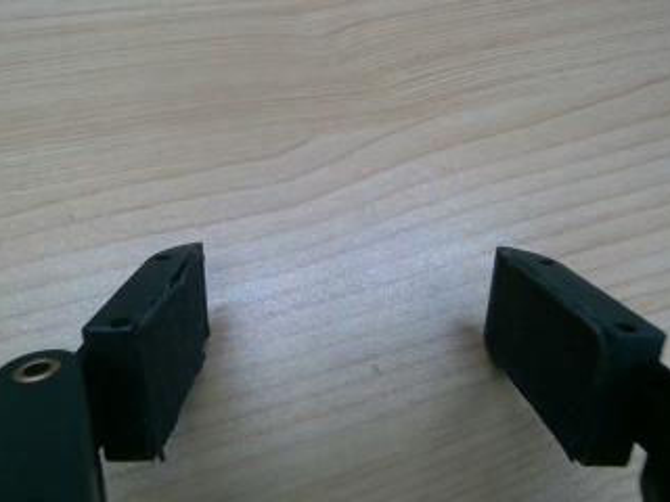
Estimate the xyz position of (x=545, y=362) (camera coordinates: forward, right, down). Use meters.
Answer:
(0.077, 0.034, 0.018)

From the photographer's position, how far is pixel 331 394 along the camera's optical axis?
10.3cm

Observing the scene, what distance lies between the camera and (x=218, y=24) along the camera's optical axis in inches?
6.40

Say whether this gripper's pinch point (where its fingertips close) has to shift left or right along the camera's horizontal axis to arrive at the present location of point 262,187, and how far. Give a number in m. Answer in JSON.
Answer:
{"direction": "left", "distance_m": 0.022}

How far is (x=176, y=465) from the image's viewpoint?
3.66 inches

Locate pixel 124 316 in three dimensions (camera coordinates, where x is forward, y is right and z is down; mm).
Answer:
(66, -31, 10)

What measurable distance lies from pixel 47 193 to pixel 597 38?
0.19m

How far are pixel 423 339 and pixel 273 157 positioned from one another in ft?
0.22

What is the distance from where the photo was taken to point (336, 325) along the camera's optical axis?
0.11 metres

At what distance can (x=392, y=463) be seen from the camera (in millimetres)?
97

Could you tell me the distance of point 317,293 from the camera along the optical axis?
114 millimetres

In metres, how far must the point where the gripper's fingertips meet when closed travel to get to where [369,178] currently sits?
0.04

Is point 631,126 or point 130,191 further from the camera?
point 631,126

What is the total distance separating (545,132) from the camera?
14.6 cm

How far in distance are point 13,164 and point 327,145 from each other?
0.305 feet

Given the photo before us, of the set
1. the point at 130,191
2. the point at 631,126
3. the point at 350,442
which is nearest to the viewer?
the point at 350,442

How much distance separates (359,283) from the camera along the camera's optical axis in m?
0.12

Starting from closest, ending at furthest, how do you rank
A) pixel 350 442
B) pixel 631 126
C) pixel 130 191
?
pixel 350 442, pixel 130 191, pixel 631 126

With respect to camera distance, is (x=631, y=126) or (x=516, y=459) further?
(x=631, y=126)

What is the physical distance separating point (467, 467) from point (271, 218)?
0.08m

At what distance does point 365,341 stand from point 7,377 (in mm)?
73

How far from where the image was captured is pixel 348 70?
0.508ft

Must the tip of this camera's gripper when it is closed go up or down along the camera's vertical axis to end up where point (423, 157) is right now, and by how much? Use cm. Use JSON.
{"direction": "up", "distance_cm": 3.5}

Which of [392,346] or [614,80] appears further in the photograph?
[614,80]

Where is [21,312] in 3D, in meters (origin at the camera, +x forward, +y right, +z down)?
(0.106, -0.077, 0.015)

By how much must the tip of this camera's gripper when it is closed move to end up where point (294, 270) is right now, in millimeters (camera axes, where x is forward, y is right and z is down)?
(3, -12, -2)
